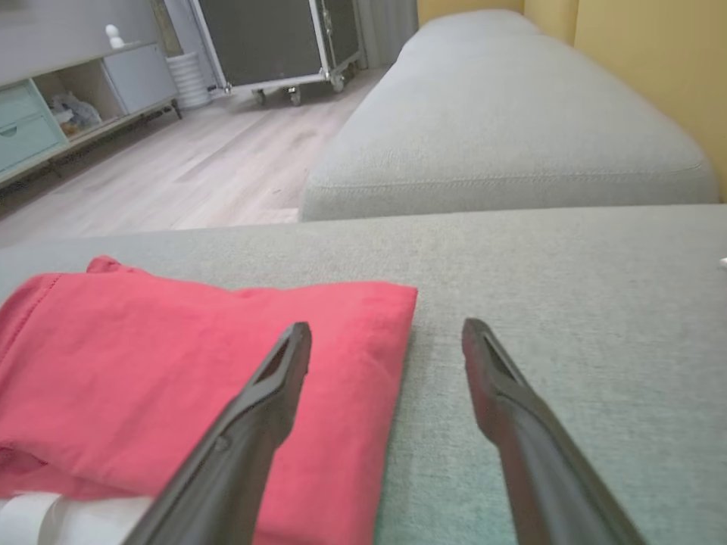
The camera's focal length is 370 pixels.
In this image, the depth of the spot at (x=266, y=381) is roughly 8.6 cm.
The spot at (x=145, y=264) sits 34.0 cm from the camera.
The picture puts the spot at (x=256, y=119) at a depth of 238.1 cm.
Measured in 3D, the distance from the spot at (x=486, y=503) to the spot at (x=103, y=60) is 283.9 cm.
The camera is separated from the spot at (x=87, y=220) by 151.8 cm.
